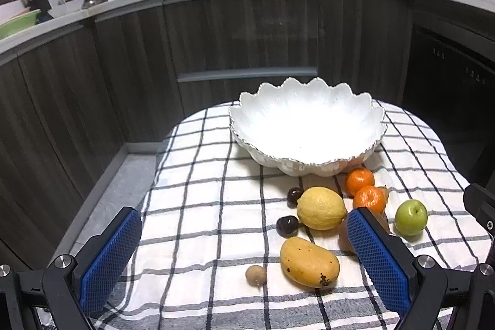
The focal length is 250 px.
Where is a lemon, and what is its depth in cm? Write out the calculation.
Location: (322, 208)
Edge pixels: (307, 227), (334, 191)
Span in the image = sqrt((334 - 307)^2 + (227 - 191)^2) = 45 px
Real span: about 5.5 cm
Distance = focal length * real span / span in the image = 250 * 5.5 / 45 = 30.6 cm
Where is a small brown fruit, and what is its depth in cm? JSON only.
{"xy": [256, 275], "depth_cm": 23.9}
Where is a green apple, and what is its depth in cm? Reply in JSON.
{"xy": [410, 217], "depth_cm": 25.0}
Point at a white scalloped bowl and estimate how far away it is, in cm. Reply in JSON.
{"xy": [306, 122], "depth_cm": 52.2}
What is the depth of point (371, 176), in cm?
33.4
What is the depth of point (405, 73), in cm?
88.7
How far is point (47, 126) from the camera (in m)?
0.695
